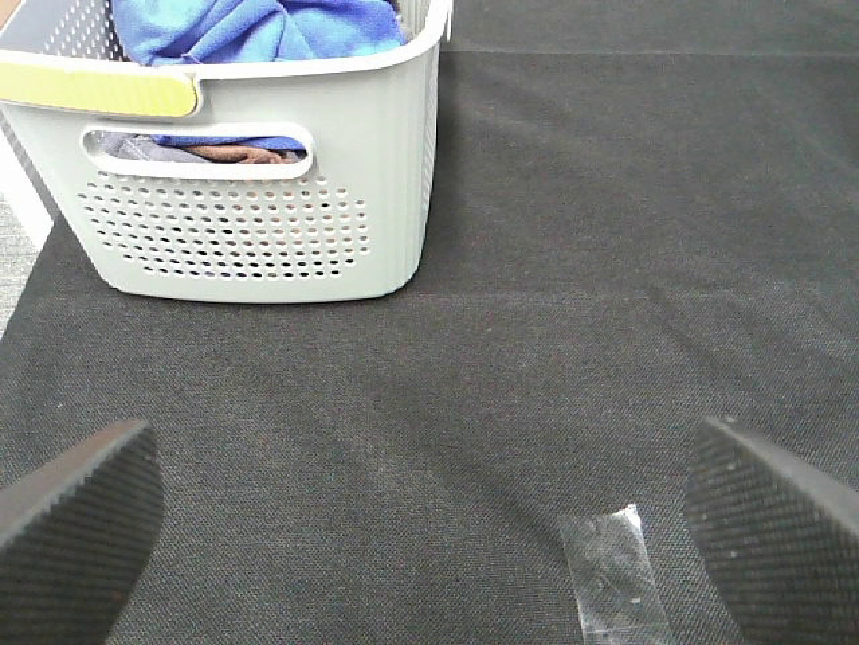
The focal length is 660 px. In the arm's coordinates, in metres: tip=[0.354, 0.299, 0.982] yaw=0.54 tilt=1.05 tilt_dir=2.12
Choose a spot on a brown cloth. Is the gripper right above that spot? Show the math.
Brown cloth: at (254, 156)
Spot straight below the gripper: below the picture
Error right in the picture ≈ -0.095 m
Error up in the picture ≈ 0.242 m
Picture right, in the arm's axes = (cos(yaw), sin(yaw)) = (cos(0.54), sin(0.54)) = (0.858, 0.514)
Picture up, in the arm's axes = (-sin(yaw), cos(yaw)) = (-0.514, 0.858)
Move = error right × picture right + error up × picture up = -0.095 × (0.858, 0.514) + 0.242 × (-0.514, 0.858) = (-0.206, 0.159) m
New position = tip + move = (0.354, 0.299) + (-0.206, 0.159) = (0.148, 0.458) m
Length of the move = √((-0.206)² + 0.159²) = 0.260 m
Lined up (within 0.02 m)? 0.260 ≥ 0.02, so no
